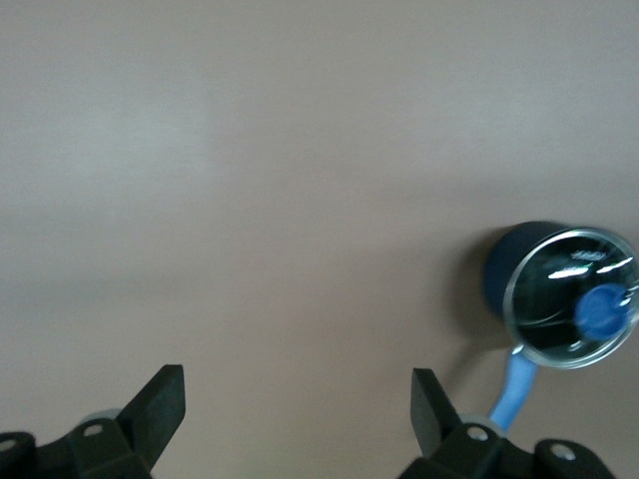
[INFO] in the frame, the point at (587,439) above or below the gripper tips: below
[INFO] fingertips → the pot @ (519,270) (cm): 37.8
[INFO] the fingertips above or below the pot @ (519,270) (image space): below
